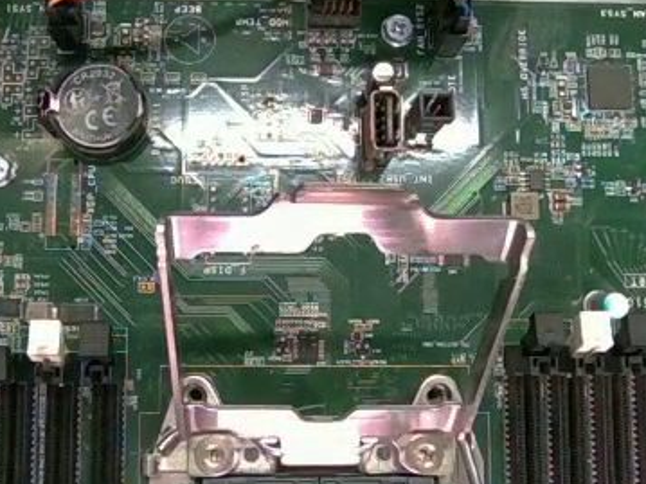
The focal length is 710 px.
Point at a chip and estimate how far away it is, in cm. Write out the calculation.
Location: (609, 81)
Edges: (587, 87), (632, 87)
Size in pixels = 632 − 587 = 45 px
Physical size ≈ 1.1 cm
Depth = focal length × physical size ÷ size in pixels = 710 × 1.1 ÷ 45 = 17.4 cm
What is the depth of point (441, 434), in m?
0.159
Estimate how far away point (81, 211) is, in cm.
16.6
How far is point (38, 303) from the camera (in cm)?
16.3
